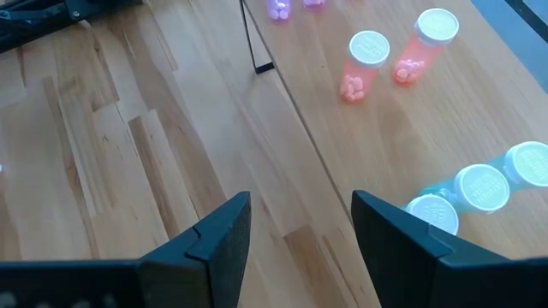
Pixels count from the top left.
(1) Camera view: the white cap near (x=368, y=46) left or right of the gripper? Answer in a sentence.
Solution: From the hand's current position, the white cap near (x=368, y=46) is to the right.
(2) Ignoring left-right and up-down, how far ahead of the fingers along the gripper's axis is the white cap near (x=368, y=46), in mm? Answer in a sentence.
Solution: Counting only the direction the gripper points, the white cap near (x=368, y=46) is ahead of the jaw tips by 100 mm.
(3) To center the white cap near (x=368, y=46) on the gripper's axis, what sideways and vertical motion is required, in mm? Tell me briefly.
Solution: Shift 48 mm right and 58 mm up.
